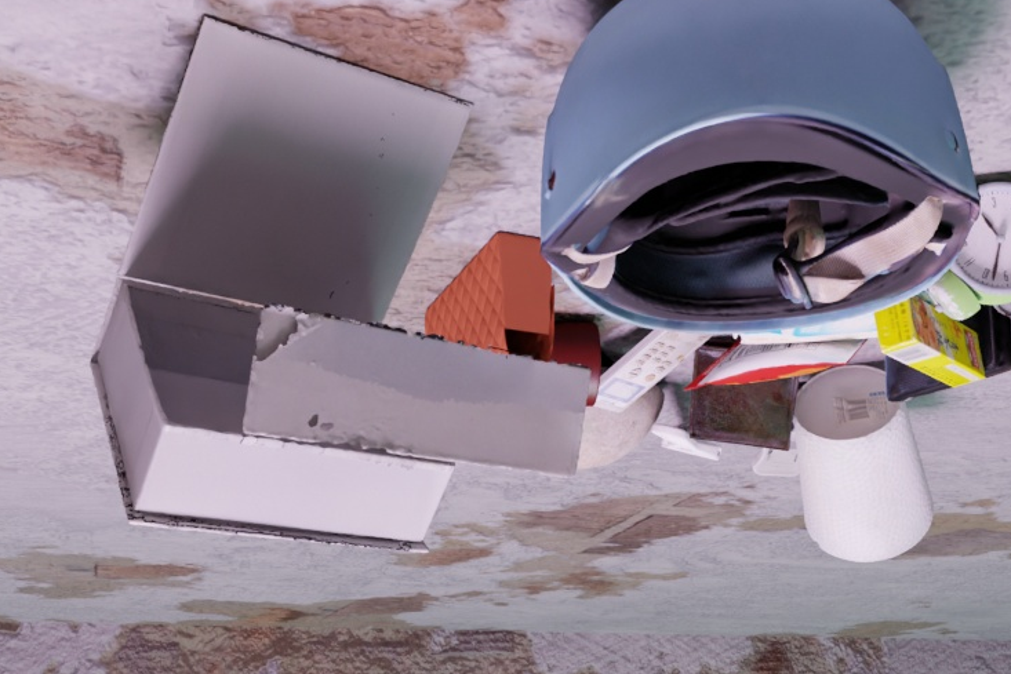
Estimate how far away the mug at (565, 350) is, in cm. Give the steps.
Edge pixels: (506, 330), (597, 390)
True span across the view ≈ 9.5 cm
Apparent span = √((597 − 506)² + (390 − 330)²) = 109 px
Focal length ≈ 1270 px
Depth = focal length × true span / apparent span = 1270 × 9.5 / 109 = 110.7 cm
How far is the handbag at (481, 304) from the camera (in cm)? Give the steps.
Edge pixels: (425, 312), (554, 310)
True span across the view ≈ 10.1 cm
Apparent span = √((554 − 425)² + (312 − 310)²) = 129 px
Depth = focal length × true span / apparent span = 1270 × 10.1 / 129 = 99.4 cm
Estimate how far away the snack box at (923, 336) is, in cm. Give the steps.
Edge pixels: (874, 315), (984, 370)
True span across the view ≈ 9.2 cm
Apparent span = √((984 − 874)² + (370 − 315)²) = 123 px
Depth = focal length × true span / apparent span = 1270 × 9.2 / 123 = 95.0 cm
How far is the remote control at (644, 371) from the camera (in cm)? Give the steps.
Edge pixels: (594, 407), (686, 331)
True span across the view ≈ 10.6 cm
Apparent span = √((686 − 594)² + (407 − 331)²) = 119 px
Depth = focal length × true span / apparent span = 1270 × 10.6 / 119 = 113.1 cm
